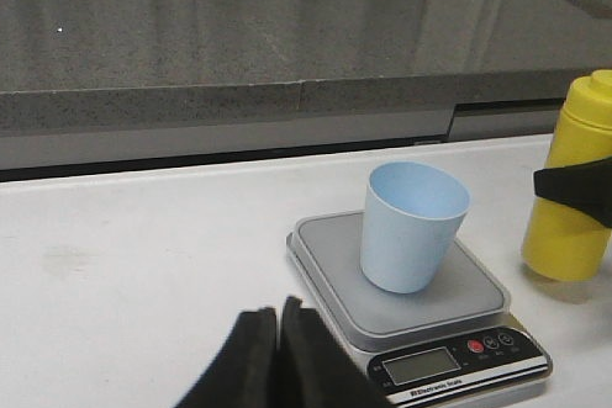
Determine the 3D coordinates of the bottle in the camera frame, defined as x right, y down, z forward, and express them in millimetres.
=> (237, -72, 435)
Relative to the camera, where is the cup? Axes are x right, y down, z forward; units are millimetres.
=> (93, 24, 429)
